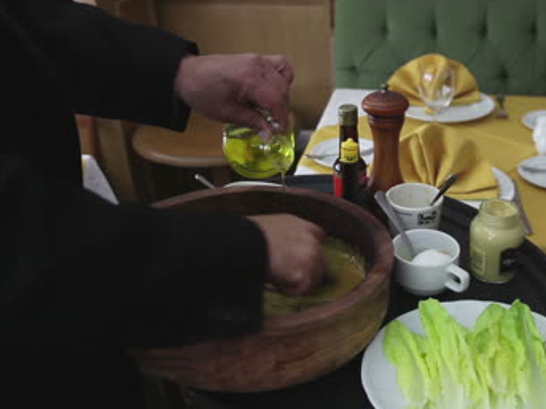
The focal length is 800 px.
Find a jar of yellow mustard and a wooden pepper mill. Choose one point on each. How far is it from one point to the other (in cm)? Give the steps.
Jar of yellow mustard: at (495, 241), depth: about 111.0 cm
Wooden pepper mill: at (384, 142), depth: about 124.3 cm
Offset in the image plane: about 20.8 cm
Depth offset = 124.3 - 111.0 = 13.3 cm
Straight-line distance = sqrt(offset in the image plane^2 + depth offset^2) = sqrt(20.8^2 + 13.3^2) = 24.7 cm
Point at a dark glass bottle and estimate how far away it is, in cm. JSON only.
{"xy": [347, 166], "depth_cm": 118.2}
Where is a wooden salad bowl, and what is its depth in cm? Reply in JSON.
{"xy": [296, 330], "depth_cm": 88.5}
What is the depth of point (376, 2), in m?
2.460
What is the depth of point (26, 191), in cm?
81.1
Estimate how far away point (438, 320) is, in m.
1.002
